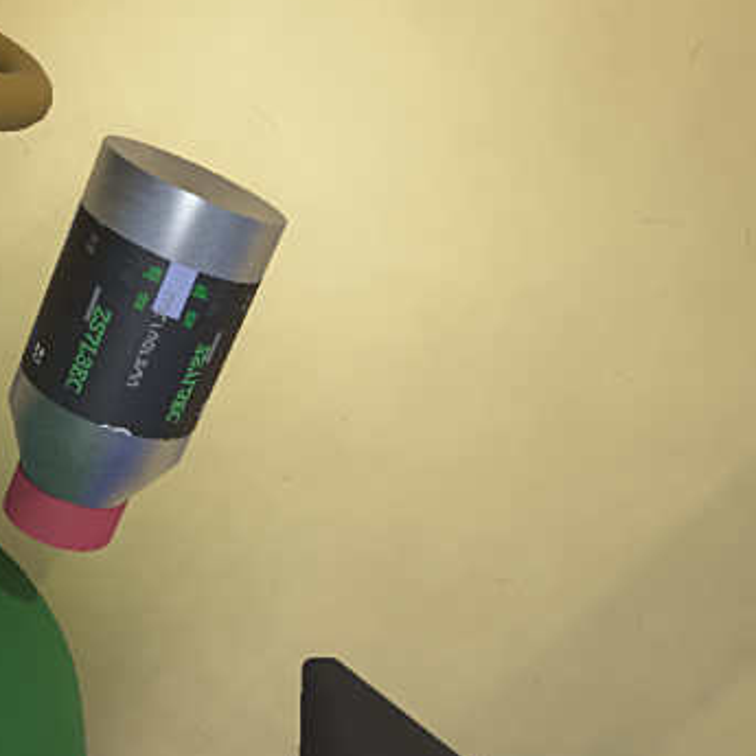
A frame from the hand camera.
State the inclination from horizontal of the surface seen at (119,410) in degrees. 8
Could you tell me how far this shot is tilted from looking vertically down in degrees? 20
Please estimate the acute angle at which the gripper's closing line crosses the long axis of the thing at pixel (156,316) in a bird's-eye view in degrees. 67
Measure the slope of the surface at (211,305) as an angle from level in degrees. 36
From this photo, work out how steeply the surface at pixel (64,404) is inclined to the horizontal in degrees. 23
